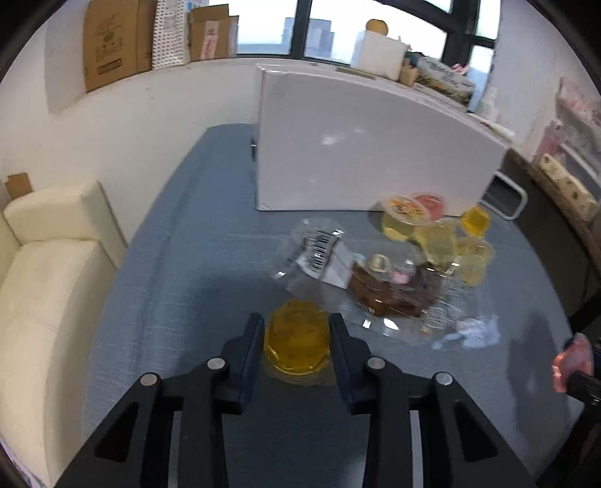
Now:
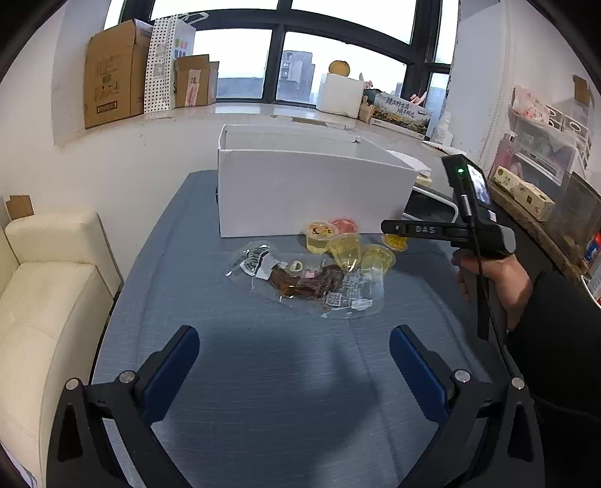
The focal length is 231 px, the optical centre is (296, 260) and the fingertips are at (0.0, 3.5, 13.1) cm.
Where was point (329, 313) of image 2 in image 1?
[441, 344]
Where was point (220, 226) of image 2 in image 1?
[258, 193]
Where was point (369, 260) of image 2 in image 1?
[469, 258]
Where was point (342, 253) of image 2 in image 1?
[433, 244]
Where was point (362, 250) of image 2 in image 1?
[458, 244]
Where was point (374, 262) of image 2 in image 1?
[476, 262]
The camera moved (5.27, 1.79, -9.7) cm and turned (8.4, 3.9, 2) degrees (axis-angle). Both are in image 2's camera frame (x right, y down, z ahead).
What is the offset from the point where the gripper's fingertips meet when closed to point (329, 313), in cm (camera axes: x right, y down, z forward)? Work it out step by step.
Match in image 1: (441, 344)
Lens distortion: too large to triangulate
Depth by eye ≈ 22.8 cm
Right of the camera ≈ 3.3 cm
Down from the camera ≈ 5.5 cm
Offset = (right, down, depth) - fingertips = (3.3, 5.5, 22.8) - (0.0, 3.5, 13.1) = (3.3, 2.0, 9.7) cm
Between the fingers? no
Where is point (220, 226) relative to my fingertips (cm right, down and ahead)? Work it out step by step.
Match in image 1: (258, 193)
Lens distortion: too large to triangulate
Depth by eye ≈ 28.4 cm
Right of the camera ≈ -9.8 cm
Down from the camera ≈ -4.4 cm
Offset = (right, down, depth) - fingertips = (-9.8, -4.4, 28.4) - (0.0, 3.5, 13.1) = (-9.8, -7.9, 15.3) cm
Between the fingers? no
